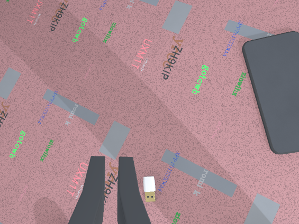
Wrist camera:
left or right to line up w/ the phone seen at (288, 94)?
Right
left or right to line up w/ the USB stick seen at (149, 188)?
Right
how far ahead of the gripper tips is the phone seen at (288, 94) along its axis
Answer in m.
0.181 metres
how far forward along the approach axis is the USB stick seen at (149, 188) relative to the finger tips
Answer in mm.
116 millimetres
